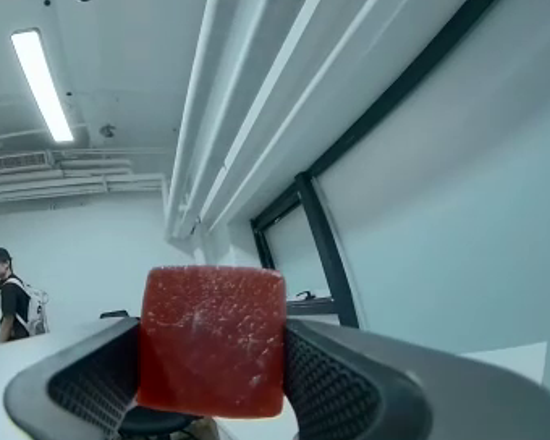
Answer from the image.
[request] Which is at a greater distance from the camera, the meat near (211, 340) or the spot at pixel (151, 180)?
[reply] spot at pixel (151, 180)
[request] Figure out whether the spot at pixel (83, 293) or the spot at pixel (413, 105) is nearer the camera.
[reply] spot at pixel (413, 105)
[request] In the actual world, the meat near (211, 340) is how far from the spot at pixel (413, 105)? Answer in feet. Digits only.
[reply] 4.1
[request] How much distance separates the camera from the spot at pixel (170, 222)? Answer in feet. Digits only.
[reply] 7.9
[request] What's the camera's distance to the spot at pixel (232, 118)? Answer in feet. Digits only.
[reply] 4.0
